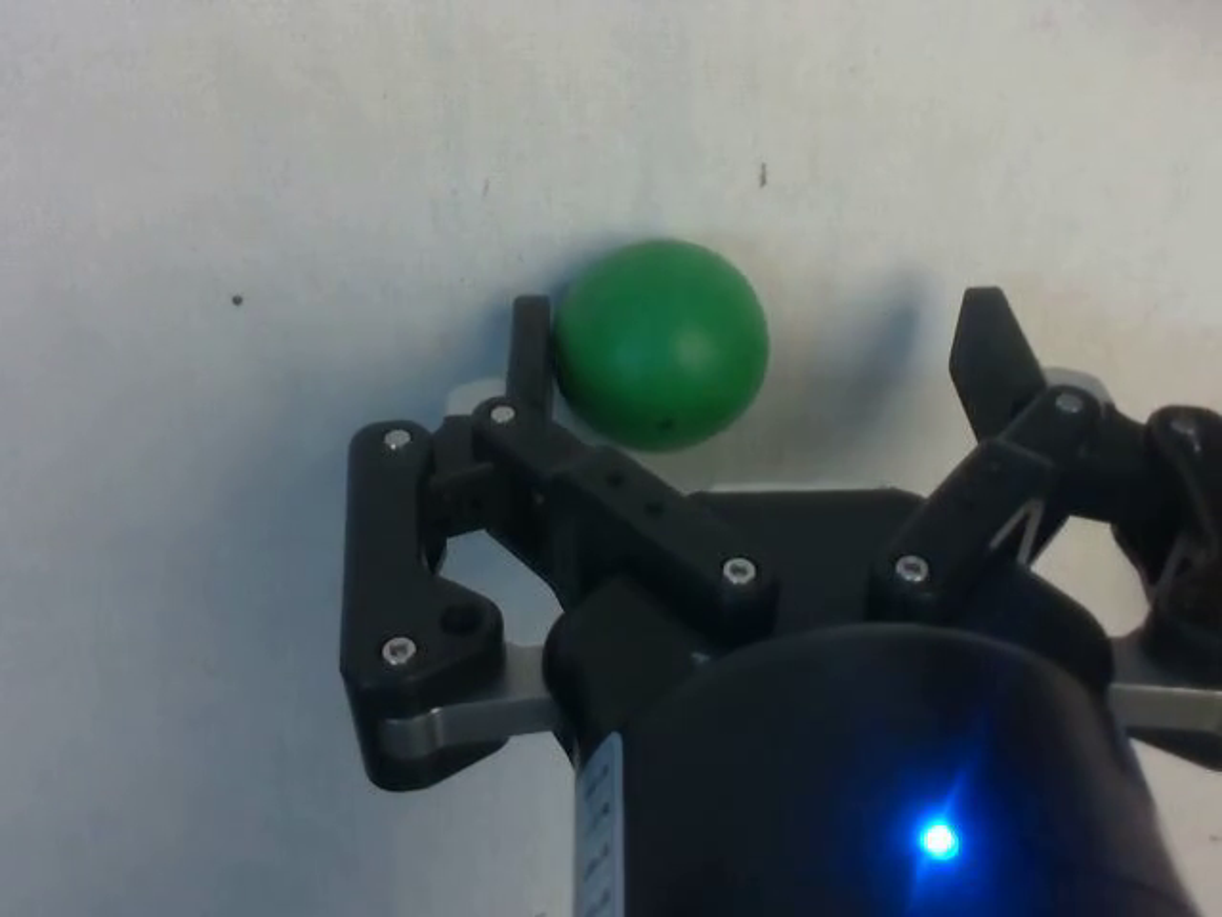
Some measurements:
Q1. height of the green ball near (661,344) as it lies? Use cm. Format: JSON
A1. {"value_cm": 4.6}

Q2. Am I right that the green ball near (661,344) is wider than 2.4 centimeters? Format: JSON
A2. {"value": true}

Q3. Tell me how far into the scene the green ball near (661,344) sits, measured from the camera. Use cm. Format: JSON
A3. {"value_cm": 21.2}

